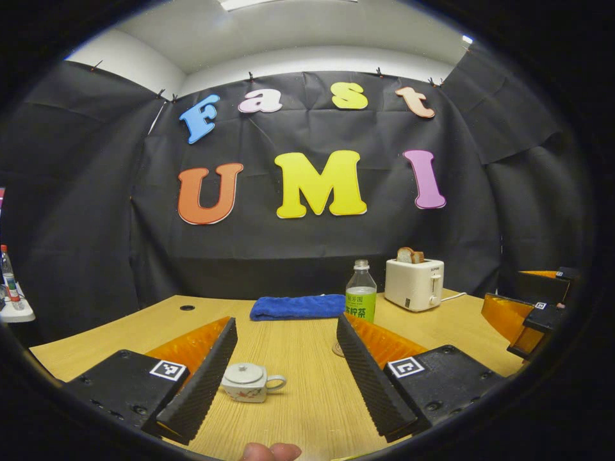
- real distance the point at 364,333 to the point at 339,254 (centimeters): 59.7
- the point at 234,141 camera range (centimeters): 78.6
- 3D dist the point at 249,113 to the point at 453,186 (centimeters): 99.8
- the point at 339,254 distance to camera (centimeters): 70.9
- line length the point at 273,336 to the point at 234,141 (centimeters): 85.5
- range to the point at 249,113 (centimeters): 80.0
